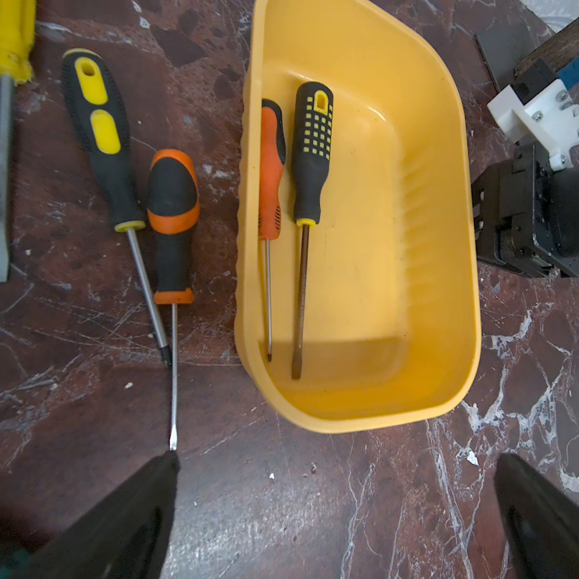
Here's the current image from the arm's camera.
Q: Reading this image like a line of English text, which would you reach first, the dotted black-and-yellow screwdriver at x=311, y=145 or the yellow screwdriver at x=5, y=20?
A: the yellow screwdriver
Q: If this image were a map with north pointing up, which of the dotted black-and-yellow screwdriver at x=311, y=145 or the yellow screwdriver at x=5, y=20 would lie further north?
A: the yellow screwdriver
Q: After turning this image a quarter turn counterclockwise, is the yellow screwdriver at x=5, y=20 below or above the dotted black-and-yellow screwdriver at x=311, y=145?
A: below
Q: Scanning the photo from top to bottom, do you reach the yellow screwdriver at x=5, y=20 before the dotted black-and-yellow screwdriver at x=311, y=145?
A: yes
